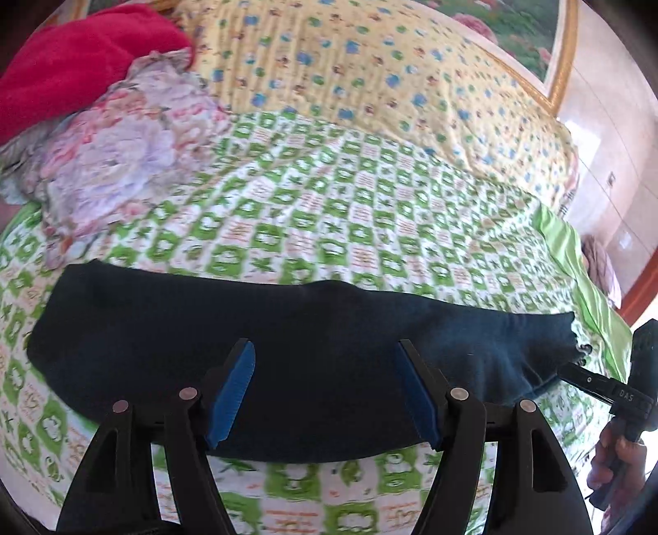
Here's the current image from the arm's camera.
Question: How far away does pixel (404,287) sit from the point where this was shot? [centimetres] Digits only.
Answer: 31.0

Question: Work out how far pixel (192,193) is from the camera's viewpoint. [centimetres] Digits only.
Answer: 32.2

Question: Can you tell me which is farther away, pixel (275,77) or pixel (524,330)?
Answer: pixel (275,77)

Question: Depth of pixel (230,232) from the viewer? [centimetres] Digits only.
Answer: 29.6

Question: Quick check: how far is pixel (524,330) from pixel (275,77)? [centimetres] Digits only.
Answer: 67.9

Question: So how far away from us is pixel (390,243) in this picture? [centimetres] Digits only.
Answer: 36.6

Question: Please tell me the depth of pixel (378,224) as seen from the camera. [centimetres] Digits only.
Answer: 38.7

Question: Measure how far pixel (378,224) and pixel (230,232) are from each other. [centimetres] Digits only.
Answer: 22.3

